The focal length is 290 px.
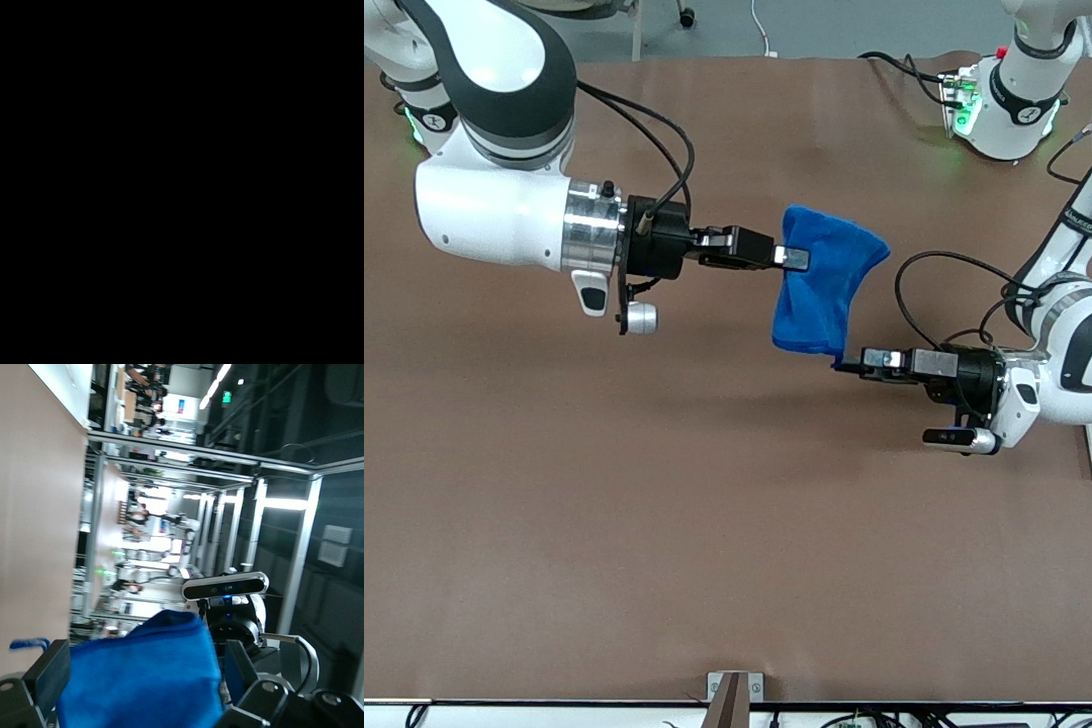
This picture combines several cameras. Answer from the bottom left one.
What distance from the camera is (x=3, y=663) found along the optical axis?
752mm

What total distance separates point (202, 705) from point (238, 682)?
6.0cm

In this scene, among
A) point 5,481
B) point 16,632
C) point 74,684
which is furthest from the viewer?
point 16,632

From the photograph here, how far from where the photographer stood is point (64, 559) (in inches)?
50.05

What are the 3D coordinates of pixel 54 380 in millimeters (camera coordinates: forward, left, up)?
(876, 388, 504)

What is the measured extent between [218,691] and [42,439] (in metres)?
0.900

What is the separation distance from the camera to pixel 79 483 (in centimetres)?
138.4

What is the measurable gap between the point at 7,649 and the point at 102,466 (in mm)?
1507

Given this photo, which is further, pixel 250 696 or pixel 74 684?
pixel 74 684

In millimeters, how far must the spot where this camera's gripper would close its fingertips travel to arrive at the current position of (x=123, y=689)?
28

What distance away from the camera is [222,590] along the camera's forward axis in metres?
0.325

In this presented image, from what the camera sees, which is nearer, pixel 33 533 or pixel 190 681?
pixel 190 681

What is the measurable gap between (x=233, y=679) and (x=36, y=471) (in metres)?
0.878

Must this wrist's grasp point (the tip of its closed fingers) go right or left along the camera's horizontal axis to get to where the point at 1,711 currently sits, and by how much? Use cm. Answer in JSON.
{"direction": "left", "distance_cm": 3.8}

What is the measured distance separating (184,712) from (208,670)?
27 millimetres

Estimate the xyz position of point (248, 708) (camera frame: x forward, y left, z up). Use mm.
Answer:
(95, -21, -53)

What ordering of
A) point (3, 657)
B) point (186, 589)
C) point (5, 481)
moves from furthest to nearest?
point (3, 657), point (5, 481), point (186, 589)

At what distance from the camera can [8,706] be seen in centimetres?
9.1

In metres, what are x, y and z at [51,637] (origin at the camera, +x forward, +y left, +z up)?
(1.187, 0.545, -0.381)

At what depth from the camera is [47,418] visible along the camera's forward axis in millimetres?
883

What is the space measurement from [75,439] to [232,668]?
4.259ft

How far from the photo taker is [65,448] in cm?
109.7

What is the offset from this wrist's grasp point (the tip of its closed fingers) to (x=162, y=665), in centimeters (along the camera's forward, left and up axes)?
(1.8, -0.7, -1.0)

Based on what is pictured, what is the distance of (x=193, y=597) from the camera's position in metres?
0.328

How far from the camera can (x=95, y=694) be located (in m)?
0.167

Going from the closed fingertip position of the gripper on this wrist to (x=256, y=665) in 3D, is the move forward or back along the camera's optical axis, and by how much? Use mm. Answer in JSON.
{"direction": "forward", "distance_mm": 132}

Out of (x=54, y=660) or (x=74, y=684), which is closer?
(x=54, y=660)
